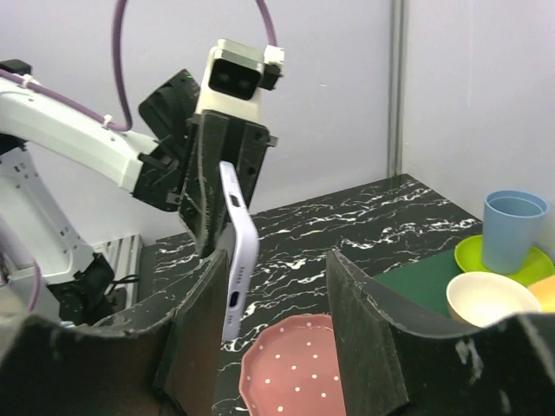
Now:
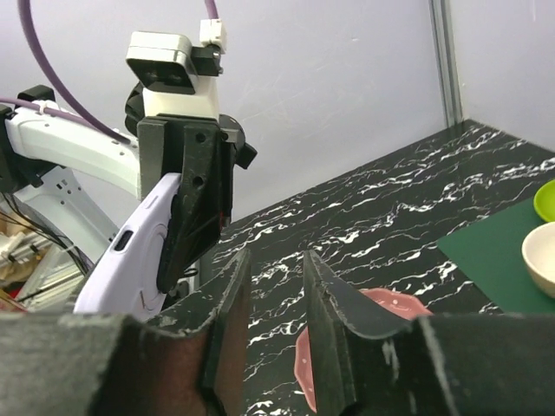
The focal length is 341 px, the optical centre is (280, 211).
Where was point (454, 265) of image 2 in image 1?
hidden
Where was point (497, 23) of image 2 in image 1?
[440, 101]
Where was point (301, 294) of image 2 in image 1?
[247, 312]
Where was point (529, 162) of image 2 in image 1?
[451, 219]
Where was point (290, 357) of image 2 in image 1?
[233, 374]
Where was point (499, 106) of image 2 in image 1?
[432, 168]
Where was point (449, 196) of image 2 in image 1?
[387, 238]
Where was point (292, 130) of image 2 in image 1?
hidden
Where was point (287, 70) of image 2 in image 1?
hidden
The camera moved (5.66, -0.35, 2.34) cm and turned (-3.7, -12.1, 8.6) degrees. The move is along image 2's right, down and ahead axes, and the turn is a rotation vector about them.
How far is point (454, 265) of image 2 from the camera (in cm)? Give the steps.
Same point in image 1: hidden, so can't triangulate
Depth ≈ 50.7 cm
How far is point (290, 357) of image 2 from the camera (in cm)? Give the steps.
Same point in image 1: (233, 374)
Lens distortion: small
With the camera's turn undone = (233, 374) rotated by (3.7, 12.1, -8.6) degrees = (328, 348)
Shift in x = 328 - 290 = 38 px
Pixels from centre = 328 - 280 = 48 px
Depth = (focal length * move right - pixels from centre * move ahead) / shift = (341 * 5.66 - 48 * 2.34) / 38 = (1930.06 - 112.32) / 38 = 1817.74 / 38 = 47.8 cm
